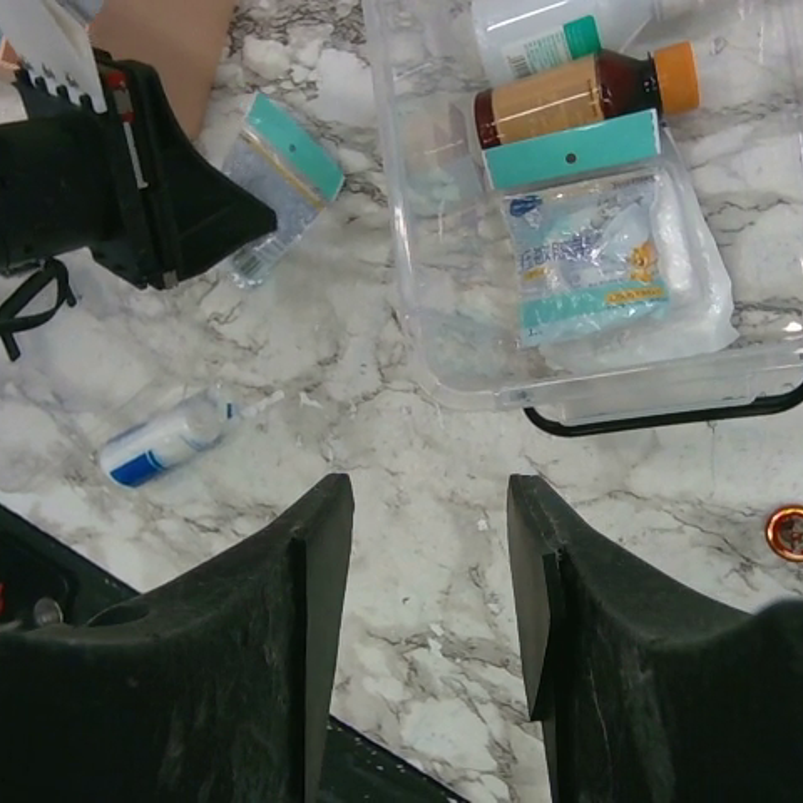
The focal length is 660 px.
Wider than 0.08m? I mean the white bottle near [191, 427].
No.

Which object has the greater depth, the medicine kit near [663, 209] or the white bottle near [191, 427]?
white bottle

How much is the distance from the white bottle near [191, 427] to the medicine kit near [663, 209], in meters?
0.294

